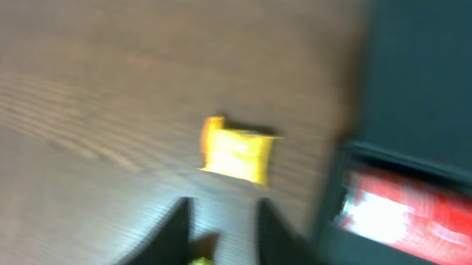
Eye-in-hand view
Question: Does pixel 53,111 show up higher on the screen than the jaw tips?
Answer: Yes.

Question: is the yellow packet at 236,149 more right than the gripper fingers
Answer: Yes

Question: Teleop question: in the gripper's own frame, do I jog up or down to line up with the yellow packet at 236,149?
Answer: You'd move down.

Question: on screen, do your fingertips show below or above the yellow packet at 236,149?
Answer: In the frame, the fingertips are below the yellow packet at 236,149.

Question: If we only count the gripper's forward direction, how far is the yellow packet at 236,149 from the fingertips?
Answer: Estimated 6.9 inches.

